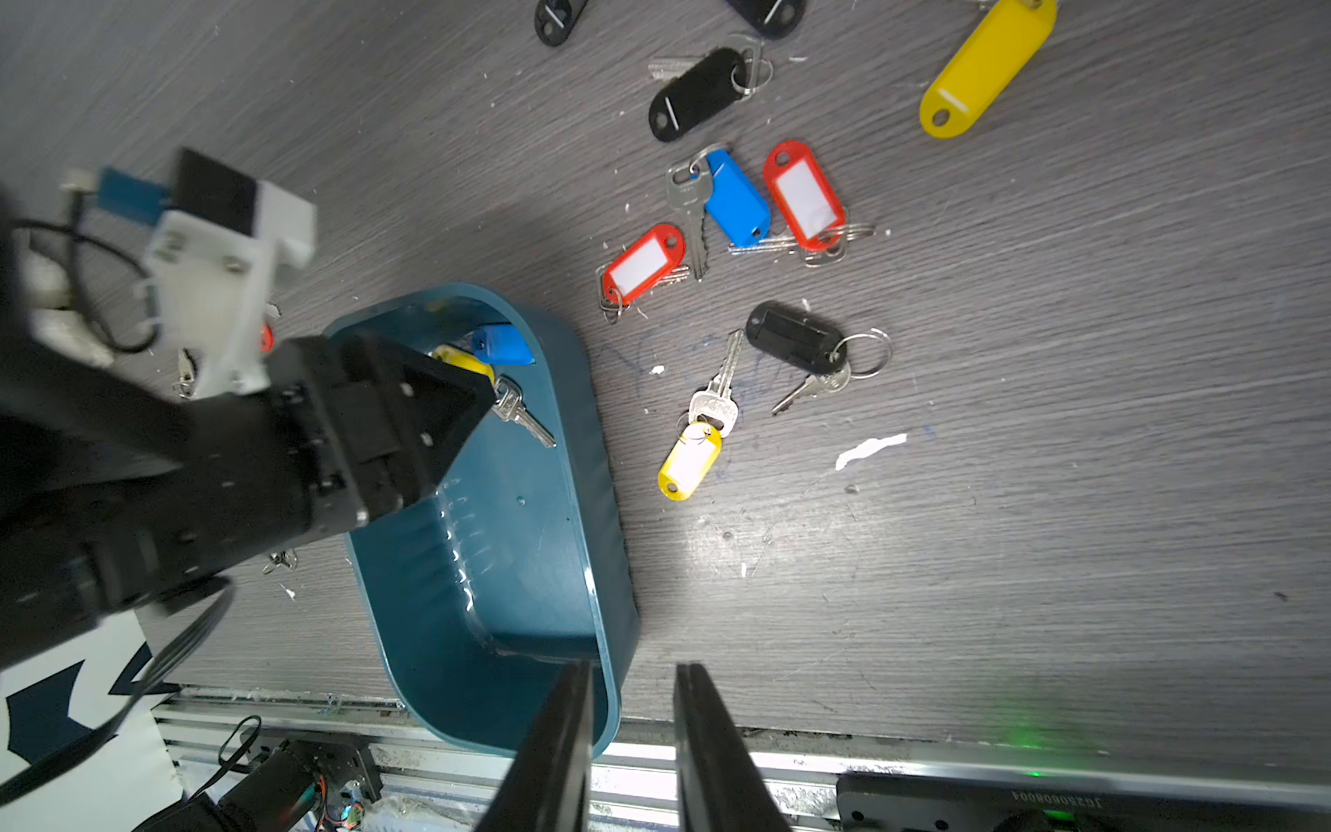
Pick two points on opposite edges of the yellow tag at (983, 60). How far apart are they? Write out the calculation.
Physical span ≈ 2.2 cm
Edges: (963, 44), (1009, 81)
Apparent span = √((1009 - 963)² + (81 - 44)²) = 59 px
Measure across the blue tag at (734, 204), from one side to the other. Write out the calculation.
Physical span ≈ 3.7 cm
Edges: (712, 175), (761, 239)
Apparent span = √((761 - 712)² + (239 - 175)²) = 81 px
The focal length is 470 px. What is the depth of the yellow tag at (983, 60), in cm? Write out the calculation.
Distance from the camera = focal length × physical span / apparent span = 470 × 2.2 / 59 = 17.5 cm
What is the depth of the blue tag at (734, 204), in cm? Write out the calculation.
Distance from the camera = focal length × physical span / apparent span = 470 × 3.7 / 81 = 21.5 cm
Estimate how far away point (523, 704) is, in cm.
29.8
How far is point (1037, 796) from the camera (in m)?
0.23
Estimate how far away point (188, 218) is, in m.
0.17
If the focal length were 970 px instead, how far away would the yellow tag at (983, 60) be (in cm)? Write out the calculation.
Distance from the camera = focal length × physical span / apparent span = 970 × 2.2 / 59 = 36.2 cm
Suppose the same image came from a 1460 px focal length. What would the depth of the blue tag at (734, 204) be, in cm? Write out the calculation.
Distance from the camera = focal length × physical span / apparent span = 1460 × 3.7 / 81 = 66.7 cm
